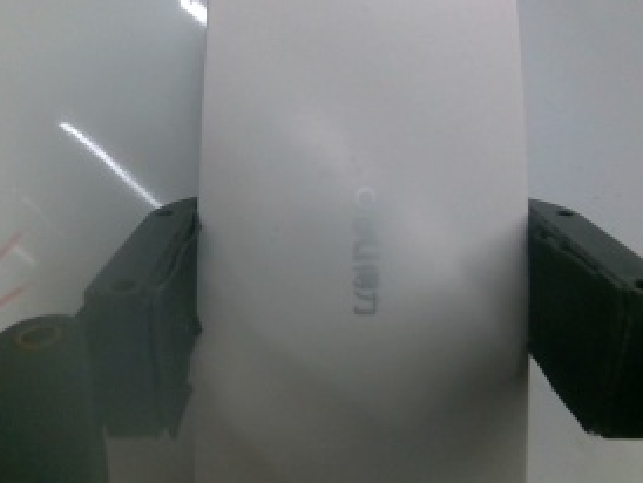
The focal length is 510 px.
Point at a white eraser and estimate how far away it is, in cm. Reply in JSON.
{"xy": [362, 355], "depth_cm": 8.7}
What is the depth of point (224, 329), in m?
0.088
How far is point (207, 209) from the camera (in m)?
0.090
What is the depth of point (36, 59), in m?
0.122
